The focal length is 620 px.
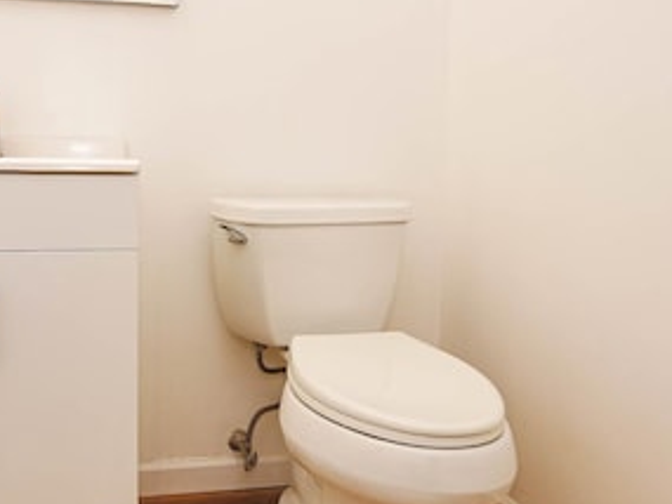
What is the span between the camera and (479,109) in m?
1.56

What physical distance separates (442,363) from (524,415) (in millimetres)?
375

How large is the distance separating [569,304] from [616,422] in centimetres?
22

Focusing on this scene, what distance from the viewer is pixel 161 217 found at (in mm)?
1411

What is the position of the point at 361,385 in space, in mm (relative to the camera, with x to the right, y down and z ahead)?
(31, 208, 1009)

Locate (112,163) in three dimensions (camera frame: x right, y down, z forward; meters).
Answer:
(-0.39, -0.15, 1.01)

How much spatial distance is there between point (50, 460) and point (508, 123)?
1171 millimetres

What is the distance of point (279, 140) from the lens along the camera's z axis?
1.50 metres

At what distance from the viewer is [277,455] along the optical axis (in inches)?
63.1

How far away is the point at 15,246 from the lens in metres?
0.97

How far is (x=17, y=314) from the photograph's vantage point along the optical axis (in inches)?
38.7

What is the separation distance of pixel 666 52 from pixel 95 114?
108 cm

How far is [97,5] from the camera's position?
4.30 feet

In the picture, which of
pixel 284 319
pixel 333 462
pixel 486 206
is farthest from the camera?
pixel 486 206

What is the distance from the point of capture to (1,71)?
1256 mm

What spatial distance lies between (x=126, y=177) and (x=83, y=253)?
0.50ft

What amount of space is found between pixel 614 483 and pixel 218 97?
3.60 ft

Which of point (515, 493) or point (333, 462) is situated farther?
point (515, 493)

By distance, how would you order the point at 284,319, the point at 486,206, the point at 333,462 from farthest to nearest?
the point at 486,206
the point at 284,319
the point at 333,462

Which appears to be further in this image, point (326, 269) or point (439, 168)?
point (439, 168)

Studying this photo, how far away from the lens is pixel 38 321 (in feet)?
3.27

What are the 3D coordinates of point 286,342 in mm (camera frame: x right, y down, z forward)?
(-114, 191, 1322)
